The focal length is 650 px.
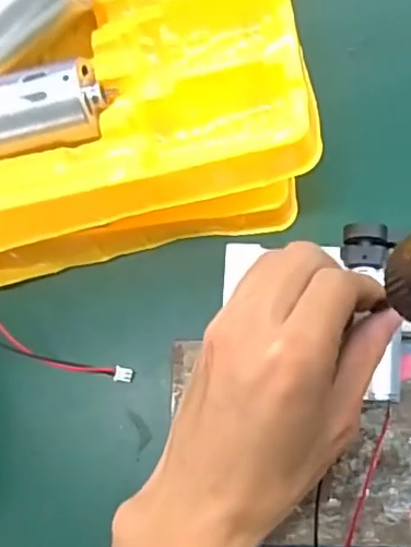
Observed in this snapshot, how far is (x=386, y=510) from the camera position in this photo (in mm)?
288

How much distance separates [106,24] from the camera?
31.9cm

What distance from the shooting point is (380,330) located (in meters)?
0.25

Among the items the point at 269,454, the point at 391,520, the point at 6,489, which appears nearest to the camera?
the point at 269,454

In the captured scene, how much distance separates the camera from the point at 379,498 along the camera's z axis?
28.9 centimetres

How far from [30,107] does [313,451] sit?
0.19 metres

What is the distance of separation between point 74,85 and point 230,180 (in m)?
0.09

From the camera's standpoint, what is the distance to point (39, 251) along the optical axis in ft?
1.11

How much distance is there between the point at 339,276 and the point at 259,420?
0.199ft

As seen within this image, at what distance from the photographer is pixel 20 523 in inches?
14.60

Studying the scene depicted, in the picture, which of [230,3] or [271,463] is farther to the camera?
[230,3]

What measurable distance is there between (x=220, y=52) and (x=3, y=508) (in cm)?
26.9

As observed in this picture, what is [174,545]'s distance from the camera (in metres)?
0.23

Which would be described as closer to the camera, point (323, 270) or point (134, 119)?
point (323, 270)

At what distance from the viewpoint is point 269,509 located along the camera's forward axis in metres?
0.23

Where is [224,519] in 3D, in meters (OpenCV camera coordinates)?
(0.007, 0.089, 0.227)

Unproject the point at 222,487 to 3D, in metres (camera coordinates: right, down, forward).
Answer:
(0.006, 0.077, 0.227)

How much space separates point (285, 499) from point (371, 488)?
8.2 cm

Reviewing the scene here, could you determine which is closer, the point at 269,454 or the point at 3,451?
the point at 269,454

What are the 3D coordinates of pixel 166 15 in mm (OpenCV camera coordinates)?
(-17, -119, 317)

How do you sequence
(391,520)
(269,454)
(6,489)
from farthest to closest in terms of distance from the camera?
(6,489) > (391,520) > (269,454)

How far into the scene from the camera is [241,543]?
228 millimetres

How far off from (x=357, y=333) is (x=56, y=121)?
0.16 metres
